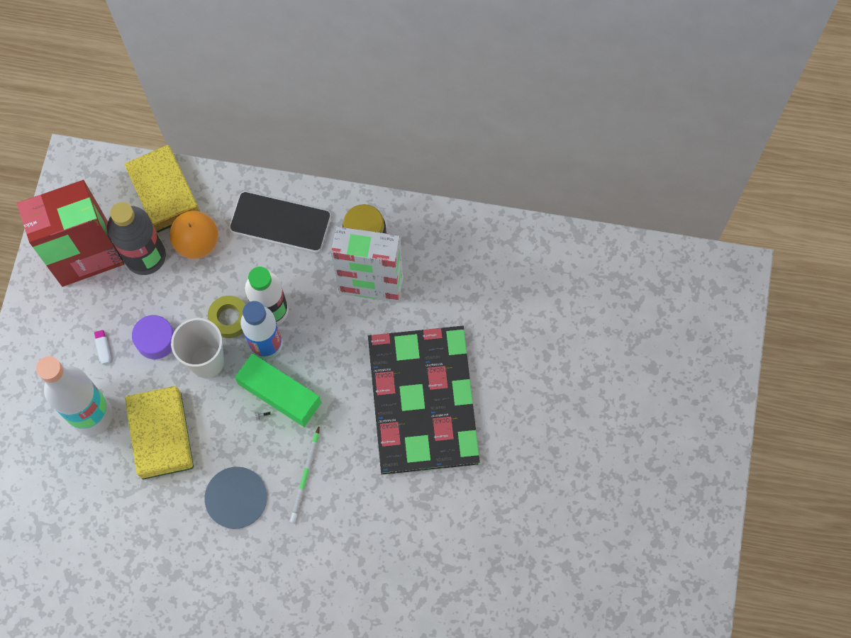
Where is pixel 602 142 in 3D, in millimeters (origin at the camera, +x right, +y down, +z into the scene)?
(308, -306, 2467)

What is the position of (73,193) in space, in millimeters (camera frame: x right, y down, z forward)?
(-474, -168, 1909)

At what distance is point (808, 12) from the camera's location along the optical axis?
6.489ft

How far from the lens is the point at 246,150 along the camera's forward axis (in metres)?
2.772

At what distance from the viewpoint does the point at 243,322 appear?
1913 millimetres

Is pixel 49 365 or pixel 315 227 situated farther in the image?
pixel 315 227

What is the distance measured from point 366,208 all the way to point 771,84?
2.223ft

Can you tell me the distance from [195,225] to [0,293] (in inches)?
39.25

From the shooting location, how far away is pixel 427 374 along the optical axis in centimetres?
199.2

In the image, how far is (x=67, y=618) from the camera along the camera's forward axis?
190.1cm

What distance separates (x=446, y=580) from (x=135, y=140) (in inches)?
56.03

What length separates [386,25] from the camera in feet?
7.279

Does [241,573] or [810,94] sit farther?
[810,94]

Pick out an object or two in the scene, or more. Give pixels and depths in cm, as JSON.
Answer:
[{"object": "bottle", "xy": [74, 396], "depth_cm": 183.7}]

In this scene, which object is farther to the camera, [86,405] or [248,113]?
[248,113]

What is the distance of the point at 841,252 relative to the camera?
2.863 meters

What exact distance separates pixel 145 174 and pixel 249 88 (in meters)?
0.494

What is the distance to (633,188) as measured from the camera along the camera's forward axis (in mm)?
2618
